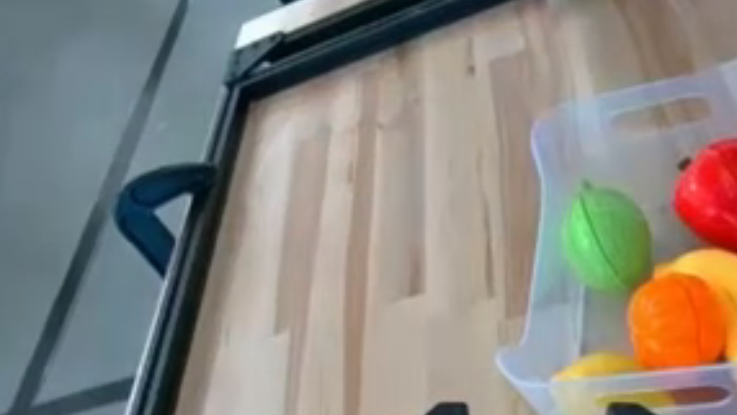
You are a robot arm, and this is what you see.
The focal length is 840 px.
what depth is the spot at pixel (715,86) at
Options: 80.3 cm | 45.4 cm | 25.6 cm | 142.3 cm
45.4 cm
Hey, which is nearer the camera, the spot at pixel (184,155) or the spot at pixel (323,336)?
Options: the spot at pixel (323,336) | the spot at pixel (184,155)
the spot at pixel (323,336)
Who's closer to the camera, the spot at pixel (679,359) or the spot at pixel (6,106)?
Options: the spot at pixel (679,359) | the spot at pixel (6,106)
the spot at pixel (679,359)
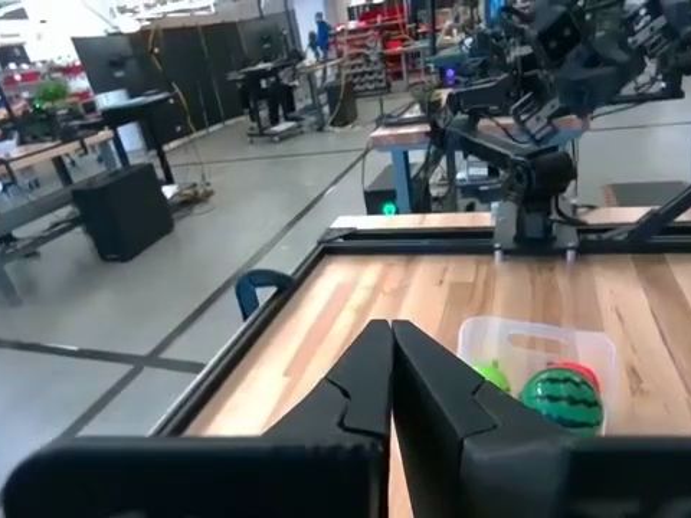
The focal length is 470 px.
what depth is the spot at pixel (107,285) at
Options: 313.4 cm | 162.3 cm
313.4 cm
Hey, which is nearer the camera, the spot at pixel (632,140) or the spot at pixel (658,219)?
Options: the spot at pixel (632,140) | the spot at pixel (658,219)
the spot at pixel (658,219)
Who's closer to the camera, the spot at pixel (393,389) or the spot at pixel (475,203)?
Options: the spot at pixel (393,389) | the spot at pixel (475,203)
the spot at pixel (393,389)
